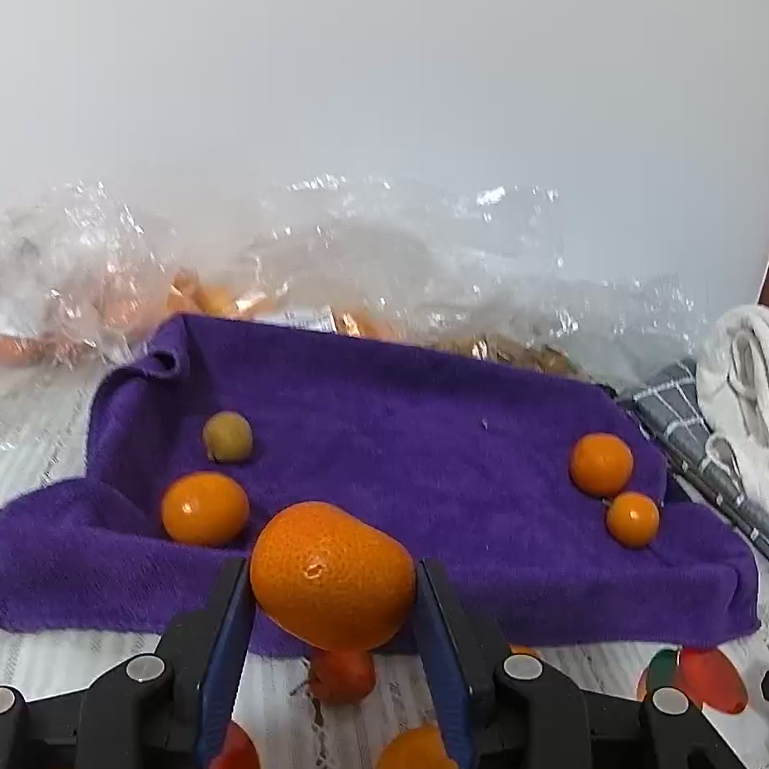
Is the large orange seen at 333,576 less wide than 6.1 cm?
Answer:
yes
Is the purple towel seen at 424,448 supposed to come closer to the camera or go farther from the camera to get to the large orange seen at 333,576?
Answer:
closer
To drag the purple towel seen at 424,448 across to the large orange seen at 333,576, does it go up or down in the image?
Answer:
down
